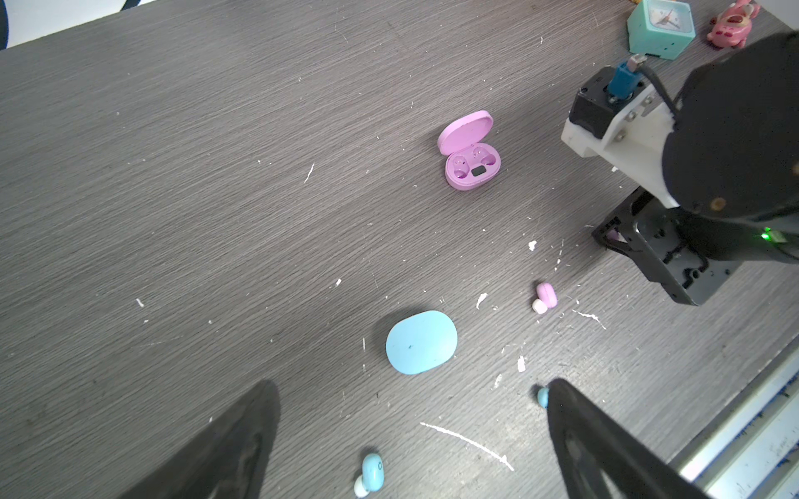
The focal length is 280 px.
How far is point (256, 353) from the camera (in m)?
0.239
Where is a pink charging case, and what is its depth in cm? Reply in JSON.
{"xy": [471, 165], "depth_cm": 28.2}
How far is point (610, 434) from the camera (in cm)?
6.9
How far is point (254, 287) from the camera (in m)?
0.257
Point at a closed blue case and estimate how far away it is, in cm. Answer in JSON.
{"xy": [421, 342], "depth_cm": 22.1}
